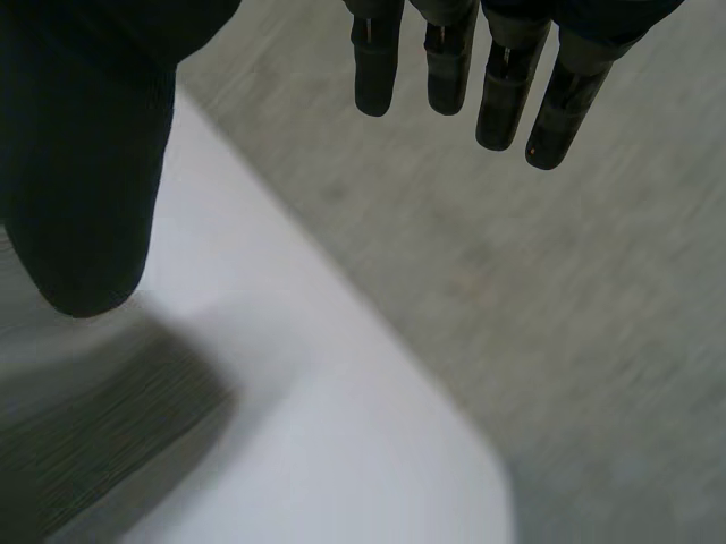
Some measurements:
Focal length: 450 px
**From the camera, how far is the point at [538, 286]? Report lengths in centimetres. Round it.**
The point at [538, 286] sits about 56 centimetres away.

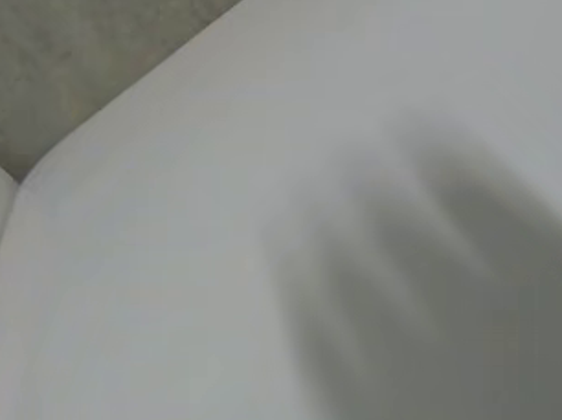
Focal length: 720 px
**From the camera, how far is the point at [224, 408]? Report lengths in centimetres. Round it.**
The point at [224, 408] sits about 27 centimetres away.

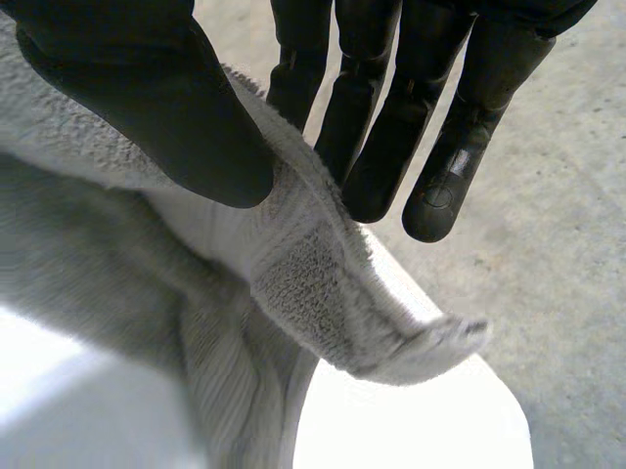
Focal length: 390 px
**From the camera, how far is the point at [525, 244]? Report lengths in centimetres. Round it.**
The point at [525, 244] sits about 60 centimetres away.

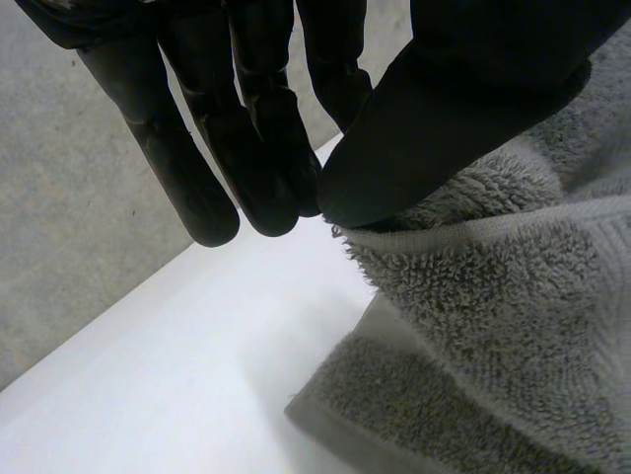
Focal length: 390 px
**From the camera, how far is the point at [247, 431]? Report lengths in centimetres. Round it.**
The point at [247, 431] sits about 25 centimetres away.

